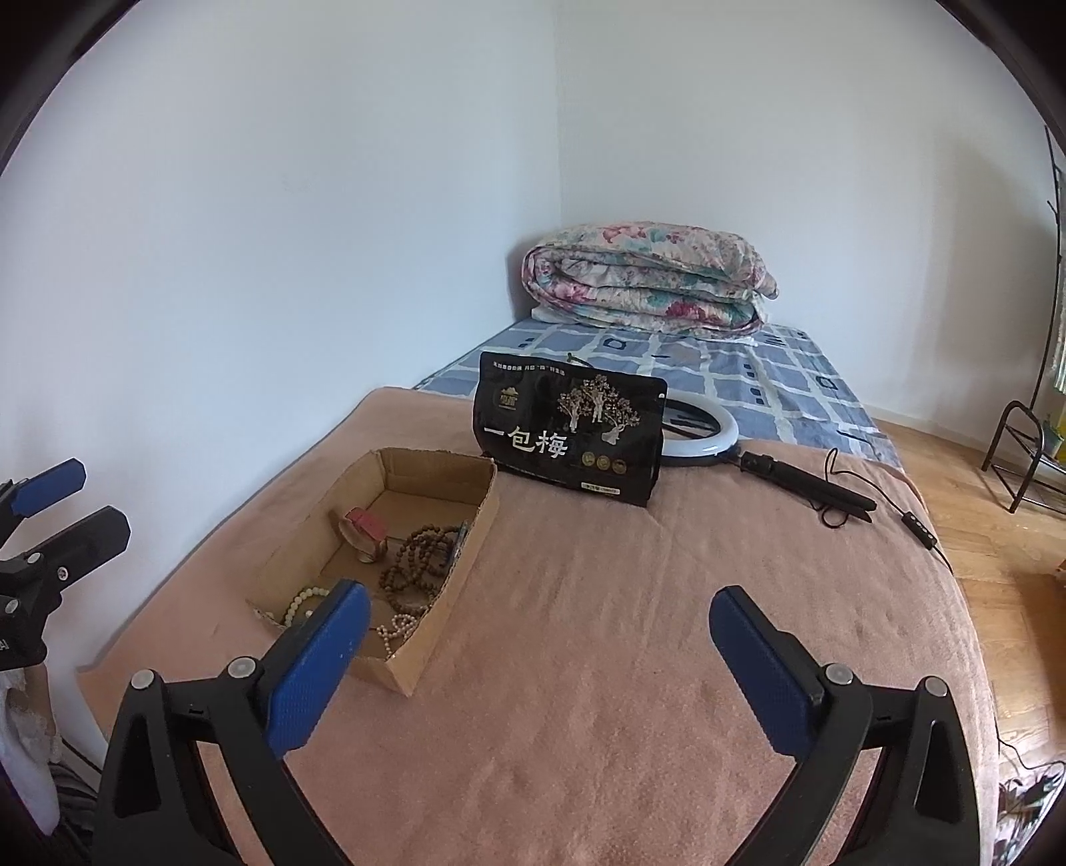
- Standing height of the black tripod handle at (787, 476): 1.2 inches
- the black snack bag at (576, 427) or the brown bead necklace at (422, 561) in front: the brown bead necklace
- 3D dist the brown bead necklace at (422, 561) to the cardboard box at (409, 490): 5.0 inches
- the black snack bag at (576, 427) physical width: 5.7 inches
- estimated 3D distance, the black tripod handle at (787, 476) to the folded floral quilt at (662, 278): 30.8 inches
